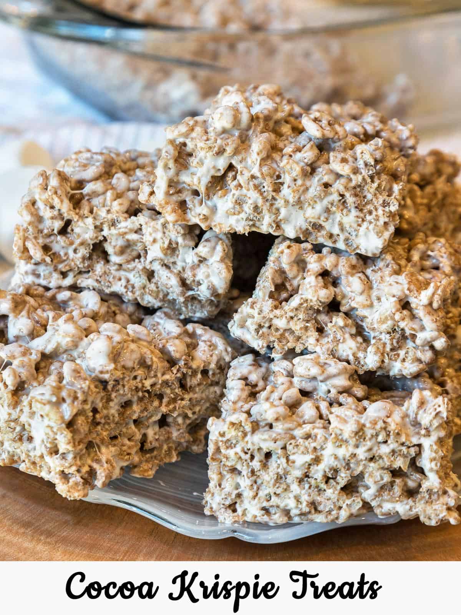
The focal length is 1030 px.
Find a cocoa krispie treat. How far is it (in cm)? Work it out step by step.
Pixel: (284, 171)
Edge pixels: (159, 163), (405, 178)
Apparent size = √((405 - 159)² + (178 - 163)²) = 246 px
Real size ≈ 5.6 cm
Depth = focal length × real size / apparent size = 1030 × 5.6 / 246 = 23.4 cm
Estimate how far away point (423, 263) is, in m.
0.246
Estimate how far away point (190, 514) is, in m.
0.241
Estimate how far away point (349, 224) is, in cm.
23.4
